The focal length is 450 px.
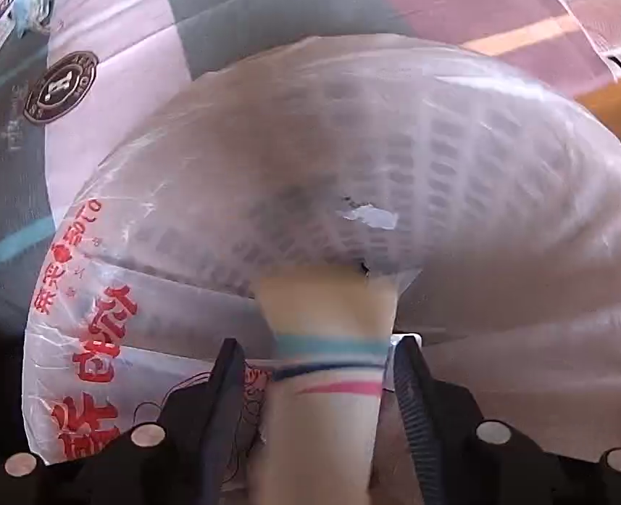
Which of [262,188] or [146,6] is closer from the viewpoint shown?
[262,188]

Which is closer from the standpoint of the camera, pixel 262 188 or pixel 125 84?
pixel 262 188

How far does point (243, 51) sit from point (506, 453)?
0.981 ft

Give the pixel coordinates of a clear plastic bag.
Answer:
(511, 217)

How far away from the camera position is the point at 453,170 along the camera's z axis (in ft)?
0.726

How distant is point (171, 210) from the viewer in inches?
8.52

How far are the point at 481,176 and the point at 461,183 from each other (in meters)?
0.016

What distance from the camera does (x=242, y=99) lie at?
0.186 metres

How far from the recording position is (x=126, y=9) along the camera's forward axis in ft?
1.120

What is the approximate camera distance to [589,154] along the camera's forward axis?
0.144m

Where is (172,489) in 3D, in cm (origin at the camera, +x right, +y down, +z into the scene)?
(-2.4, 4.2, 6.8)

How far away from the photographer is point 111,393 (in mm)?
203

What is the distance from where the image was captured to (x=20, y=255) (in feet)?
0.909

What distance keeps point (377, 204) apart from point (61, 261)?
0.184 m

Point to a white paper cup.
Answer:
(329, 400)

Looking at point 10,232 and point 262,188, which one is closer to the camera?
point 262,188

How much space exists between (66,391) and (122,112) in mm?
204

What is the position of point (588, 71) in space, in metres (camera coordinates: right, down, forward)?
(0.197, -0.127, 0.254)

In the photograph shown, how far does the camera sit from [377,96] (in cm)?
19.0
